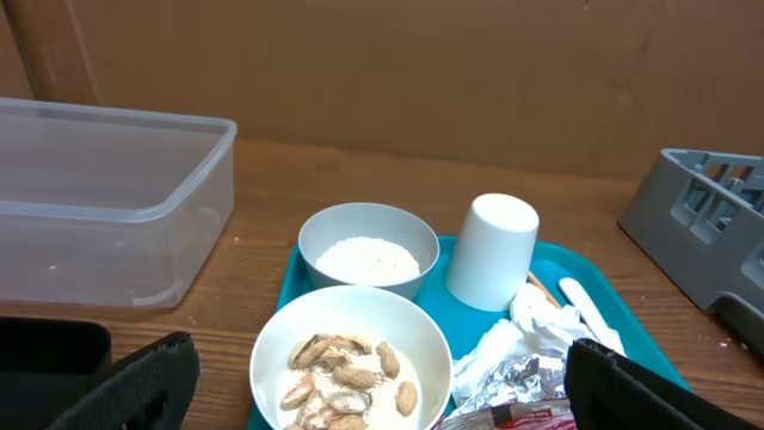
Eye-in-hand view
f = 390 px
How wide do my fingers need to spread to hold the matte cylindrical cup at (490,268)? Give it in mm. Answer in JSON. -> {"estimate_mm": 62}
